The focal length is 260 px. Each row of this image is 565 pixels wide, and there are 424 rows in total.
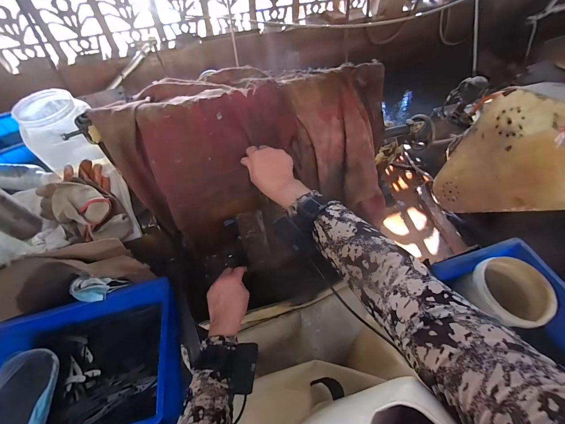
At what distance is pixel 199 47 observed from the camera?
79.79 inches

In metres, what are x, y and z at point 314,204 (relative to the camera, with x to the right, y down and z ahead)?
(0.047, -0.011, 0.388)

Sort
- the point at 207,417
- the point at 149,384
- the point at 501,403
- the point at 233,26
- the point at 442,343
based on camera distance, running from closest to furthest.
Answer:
the point at 501,403 < the point at 442,343 < the point at 207,417 < the point at 149,384 < the point at 233,26

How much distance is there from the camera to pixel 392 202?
0.90 meters

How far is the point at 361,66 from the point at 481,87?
164.9cm

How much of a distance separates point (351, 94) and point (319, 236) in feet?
1.18

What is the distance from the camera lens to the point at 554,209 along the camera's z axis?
3.338 feet

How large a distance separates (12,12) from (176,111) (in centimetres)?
217.5

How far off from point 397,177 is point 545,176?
914 mm

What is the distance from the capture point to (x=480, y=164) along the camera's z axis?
4.075 feet

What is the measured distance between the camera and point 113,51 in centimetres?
193.7

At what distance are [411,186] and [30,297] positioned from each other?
200.1 cm

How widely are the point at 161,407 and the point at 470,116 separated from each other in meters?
2.33

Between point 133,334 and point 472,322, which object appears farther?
point 133,334

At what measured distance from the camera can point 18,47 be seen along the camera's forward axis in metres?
1.74

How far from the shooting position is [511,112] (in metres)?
1.08

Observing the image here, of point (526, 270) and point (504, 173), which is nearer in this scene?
point (526, 270)

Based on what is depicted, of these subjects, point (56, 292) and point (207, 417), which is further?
point (56, 292)

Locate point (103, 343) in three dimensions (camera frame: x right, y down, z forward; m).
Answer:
(-0.458, 0.335, 0.634)

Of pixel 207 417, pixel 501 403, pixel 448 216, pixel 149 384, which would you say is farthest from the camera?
pixel 448 216

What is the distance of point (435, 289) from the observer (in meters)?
0.26

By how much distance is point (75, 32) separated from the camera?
1787mm

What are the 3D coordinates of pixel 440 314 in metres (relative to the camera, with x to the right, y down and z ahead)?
(0.144, 0.093, 0.236)
